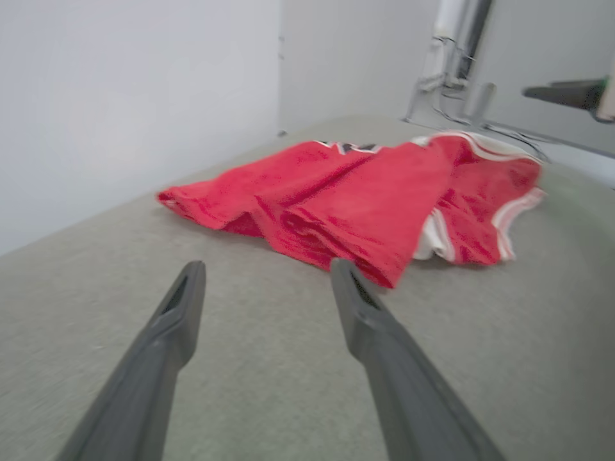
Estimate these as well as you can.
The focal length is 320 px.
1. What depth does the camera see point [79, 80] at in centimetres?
Around 36.3 centimetres
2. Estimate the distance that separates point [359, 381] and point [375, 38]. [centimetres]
Around 93.9 centimetres
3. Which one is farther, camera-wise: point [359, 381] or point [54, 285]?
Point [54, 285]
